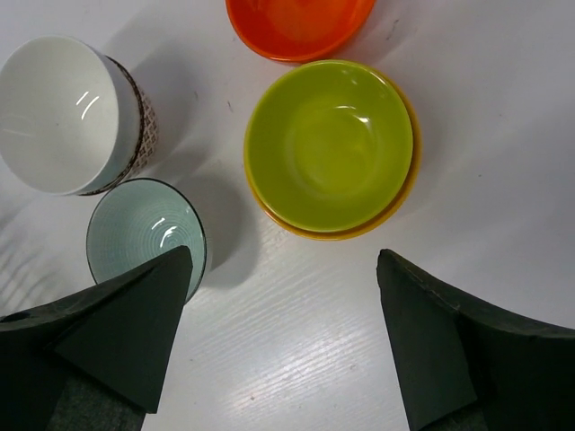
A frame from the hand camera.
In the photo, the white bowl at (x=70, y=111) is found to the left of the gripper.
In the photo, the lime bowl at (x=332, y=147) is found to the right of the gripper.
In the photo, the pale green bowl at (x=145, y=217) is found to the left of the gripper.
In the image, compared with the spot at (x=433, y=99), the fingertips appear lower.
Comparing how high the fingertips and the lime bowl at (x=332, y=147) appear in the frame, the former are lower.
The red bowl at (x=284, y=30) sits 20.5 cm from the gripper's fingertips.
